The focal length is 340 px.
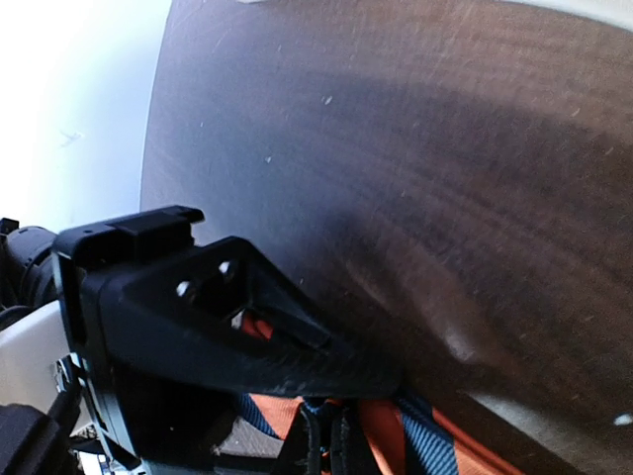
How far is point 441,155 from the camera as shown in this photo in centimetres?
8.1

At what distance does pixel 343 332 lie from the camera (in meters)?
0.10

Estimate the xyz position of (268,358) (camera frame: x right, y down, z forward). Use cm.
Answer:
(-1.3, 3.0, 7.6)

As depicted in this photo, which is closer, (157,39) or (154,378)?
(154,378)

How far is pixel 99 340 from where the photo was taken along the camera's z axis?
0.07 m

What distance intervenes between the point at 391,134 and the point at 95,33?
616mm

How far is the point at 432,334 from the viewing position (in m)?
0.09

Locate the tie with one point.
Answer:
(396, 430)

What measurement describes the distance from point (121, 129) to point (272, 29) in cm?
51.0

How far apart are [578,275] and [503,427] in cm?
4.2

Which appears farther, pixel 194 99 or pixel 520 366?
pixel 194 99

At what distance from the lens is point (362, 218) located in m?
0.11

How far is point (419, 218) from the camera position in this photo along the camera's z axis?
8.8cm

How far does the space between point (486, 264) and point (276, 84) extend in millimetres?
124

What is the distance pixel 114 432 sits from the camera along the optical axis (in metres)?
0.09

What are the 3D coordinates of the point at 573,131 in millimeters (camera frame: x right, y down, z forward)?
(52, -22, 54)

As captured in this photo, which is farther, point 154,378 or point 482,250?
point 154,378

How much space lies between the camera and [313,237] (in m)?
0.13
